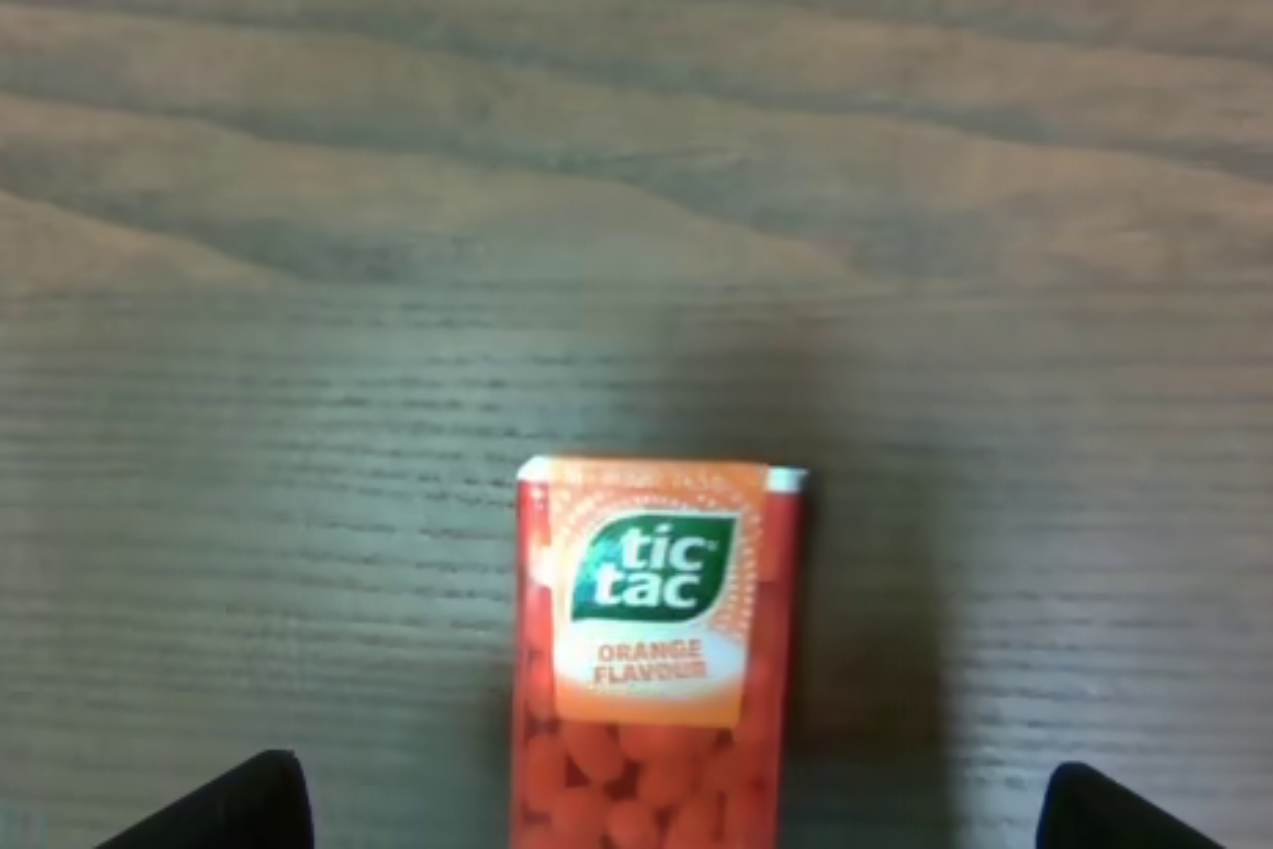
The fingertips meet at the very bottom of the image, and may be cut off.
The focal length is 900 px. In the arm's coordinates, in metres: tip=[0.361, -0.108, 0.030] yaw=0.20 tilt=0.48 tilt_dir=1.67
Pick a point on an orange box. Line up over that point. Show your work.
Orange box: pixel (657, 693)
Where the gripper would land: (659, 761)
Error right in the image ≈ 0.000 m
Error up in the image ≈ 0.009 m
Image right, in the arm's axes = (cos(yaw), sin(yaw)) = (cos(0.20), sin(0.20)) = (0.980, 0.199)
Image up, in the arm's axes = (-sin(yaw), cos(yaw)) = (-0.199, 0.980)
Move = error right × image right + error up × image up = 0.000 × (0.980, 0.199) + 0.009 × (-0.199, 0.980) = (-0.002, 0.009) m
Target = tip + move = (0.361, -0.108) + (-0.002, 0.009) = (0.359, -0.099) m
Distance to move = √((-0.002)² + 0.009²) = 0.009 m
Lined up before the move (within 0.02 m)? 0.009 < 0.02, so yes
